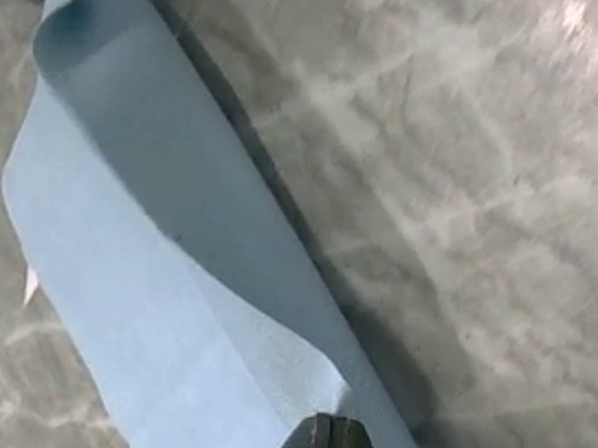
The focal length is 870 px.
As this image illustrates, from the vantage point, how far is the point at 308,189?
0.568 ft

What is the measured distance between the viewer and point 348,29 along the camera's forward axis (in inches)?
6.33

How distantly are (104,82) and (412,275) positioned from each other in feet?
0.268

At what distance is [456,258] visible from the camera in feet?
0.492

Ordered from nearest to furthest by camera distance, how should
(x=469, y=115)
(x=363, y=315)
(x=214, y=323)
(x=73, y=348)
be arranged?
1. (x=469, y=115)
2. (x=363, y=315)
3. (x=214, y=323)
4. (x=73, y=348)

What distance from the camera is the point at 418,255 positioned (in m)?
0.155

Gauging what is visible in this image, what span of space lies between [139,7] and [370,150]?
6.5 centimetres

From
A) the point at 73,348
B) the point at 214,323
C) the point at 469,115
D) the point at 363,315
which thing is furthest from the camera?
the point at 73,348

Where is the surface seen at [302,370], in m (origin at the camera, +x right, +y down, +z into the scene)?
(0.001, 0.029, 0.167)

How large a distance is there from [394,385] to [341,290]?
0.070ft

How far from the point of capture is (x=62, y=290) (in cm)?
24.5

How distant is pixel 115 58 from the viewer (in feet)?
0.631

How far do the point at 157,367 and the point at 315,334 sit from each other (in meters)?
0.067

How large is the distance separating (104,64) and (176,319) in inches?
2.36

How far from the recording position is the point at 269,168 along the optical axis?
0.180m

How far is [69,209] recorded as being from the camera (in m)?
0.236

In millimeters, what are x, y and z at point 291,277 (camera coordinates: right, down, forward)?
(-1, 11, 171)

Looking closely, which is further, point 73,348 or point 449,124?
point 73,348

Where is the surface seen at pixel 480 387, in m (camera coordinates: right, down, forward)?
(0.032, 0.029, 0.149)

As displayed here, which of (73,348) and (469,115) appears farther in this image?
(73,348)

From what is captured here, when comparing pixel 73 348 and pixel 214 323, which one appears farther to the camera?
pixel 73 348

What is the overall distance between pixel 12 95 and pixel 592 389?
180mm

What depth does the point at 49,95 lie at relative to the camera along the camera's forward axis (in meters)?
0.233
